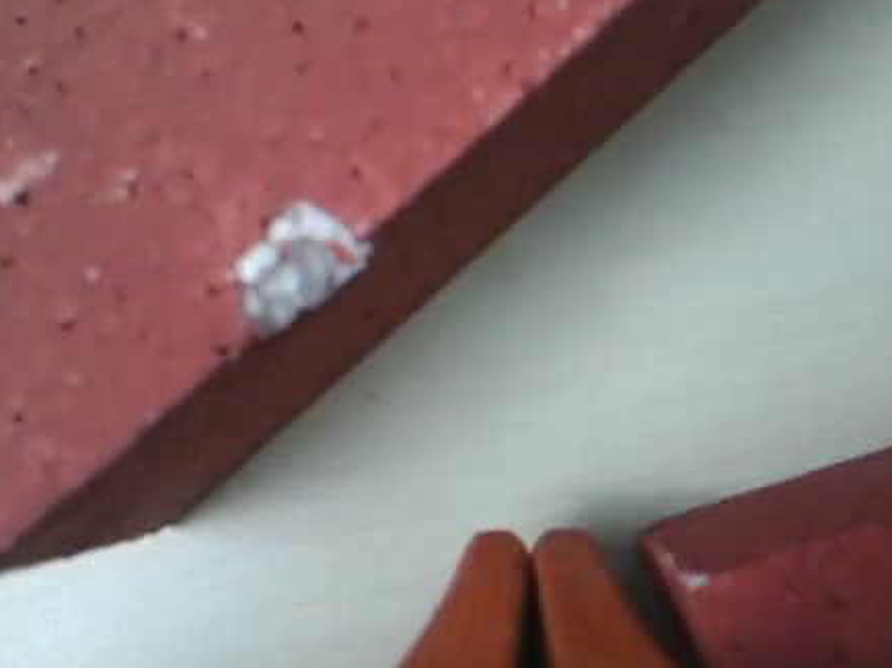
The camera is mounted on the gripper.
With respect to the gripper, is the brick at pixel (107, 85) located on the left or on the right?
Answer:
Left.
